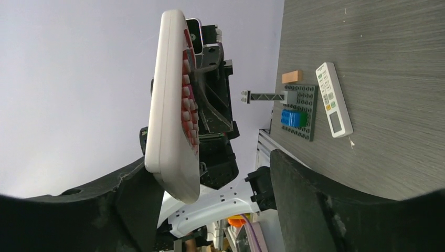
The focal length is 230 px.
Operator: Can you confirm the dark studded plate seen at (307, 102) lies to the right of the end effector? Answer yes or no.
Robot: yes
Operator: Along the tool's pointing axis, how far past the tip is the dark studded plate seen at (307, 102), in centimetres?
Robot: around 29.3 cm
